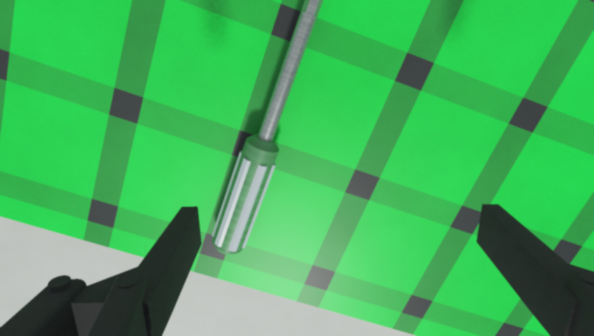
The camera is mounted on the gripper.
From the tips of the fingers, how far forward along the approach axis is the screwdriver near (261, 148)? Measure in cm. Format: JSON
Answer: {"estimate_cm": 5}
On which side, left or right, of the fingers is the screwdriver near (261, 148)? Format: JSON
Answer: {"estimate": "left"}
